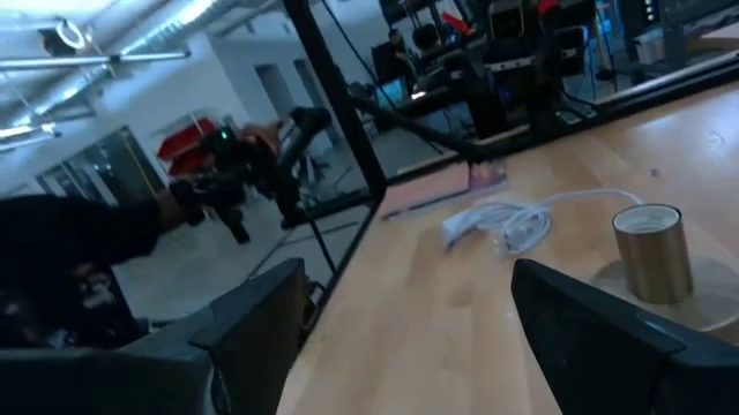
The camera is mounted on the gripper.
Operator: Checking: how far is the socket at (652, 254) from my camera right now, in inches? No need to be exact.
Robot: 10 in
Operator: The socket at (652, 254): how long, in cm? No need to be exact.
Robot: 7 cm
